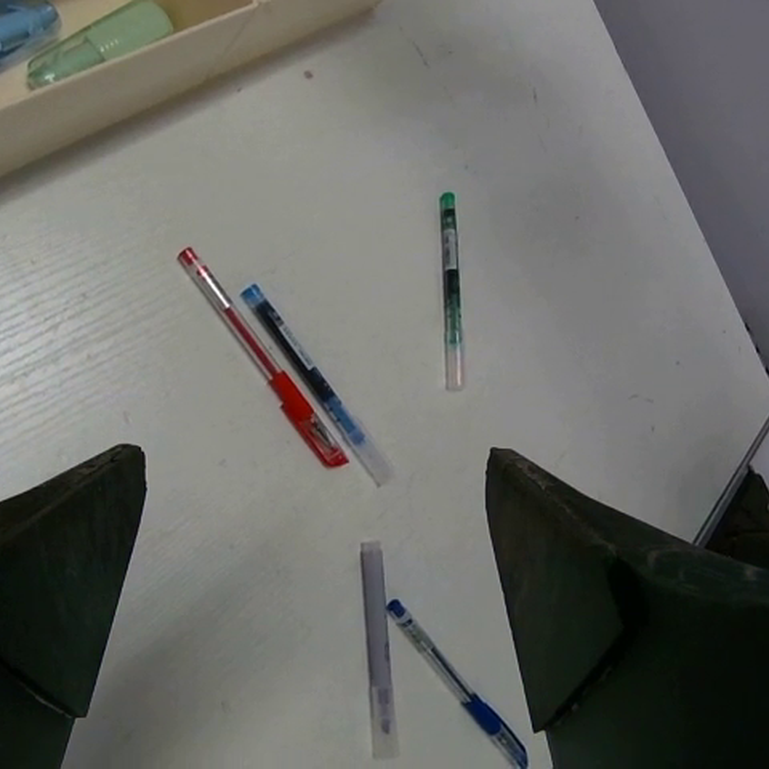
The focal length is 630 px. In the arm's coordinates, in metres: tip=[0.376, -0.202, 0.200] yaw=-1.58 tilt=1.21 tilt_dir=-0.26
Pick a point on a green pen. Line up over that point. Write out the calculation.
Green pen: pixel (447, 204)
Where the gripper would land: (115, 504)
Error right in the image ≈ 0.207 m
Error up in the image ≈ 0.219 m
Image right, in the arm's axes = (cos(yaw), sin(yaw)) = (cos(-1.58), sin(-1.58)) = (-0.009, -1.000)
Image up, in the arm's axes = (-sin(yaw), cos(yaw)) = (1.000, -0.009)
Move = error right * image right + error up * image up = 0.207 * (-0.009, -1.000) + 0.219 * (1.000, -0.009) = (0.217, -0.209) m
Target = tip + move = (0.376, -0.202) + (0.217, -0.209) = (0.593, -0.411) m
Length of the move = sqrt(0.217^2 + (-0.209)^2) = 0.301 m
Lined up before moving (within 0.02 m)? 0.301 >= 0.02, so no
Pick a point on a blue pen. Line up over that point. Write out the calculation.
Blue pen: pixel (351, 431)
Where the gripper would land: (115, 504)
Error right in the image ≈ 0.131 m
Error up in the image ≈ 0.048 m
Image right, in the arm's axes = (cos(yaw), sin(yaw)) = (cos(-1.58), sin(-1.58)) = (-0.009, -1.000)
Image up, in the arm's axes = (-sin(yaw), cos(yaw)) = (1.000, -0.009)
Move = error right * image right + error up * image up = 0.131 * (-0.009, -1.000) + 0.048 * (1.000, -0.009) = (0.047, -0.131) m
Target = tip + move = (0.376, -0.202) + (0.047, -0.131) = (0.423, -0.333) m
Length of the move = sqrt(0.047^2 + (-0.131)^2) = 0.139 m
Lined up before moving (within 0.02 m)? 0.139 >= 0.02, so no
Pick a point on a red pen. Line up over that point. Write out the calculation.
Red pen: pixel (298, 409)
Where the gripper would land: (115, 504)
Error right in the image ≈ 0.093 m
Error up in the image ≈ 0.057 m
Image right, in the arm's axes = (cos(yaw), sin(yaw)) = (cos(-1.58), sin(-1.58)) = (-0.009, -1.000)
Image up, in the arm's axes = (-sin(yaw), cos(yaw)) = (1.000, -0.009)
Move = error right * image right + error up * image up = 0.093 * (-0.009, -1.000) + 0.057 * (1.000, -0.009) = (0.056, -0.094) m
Target = tip + move = (0.376, -0.202) + (0.056, -0.094) = (0.432, -0.296) m
Length of the move = sqrt(0.056^2 + (-0.094)^2) = 0.109 m
Lined up before moving (within 0.02 m)? 0.109 >= 0.02, so no
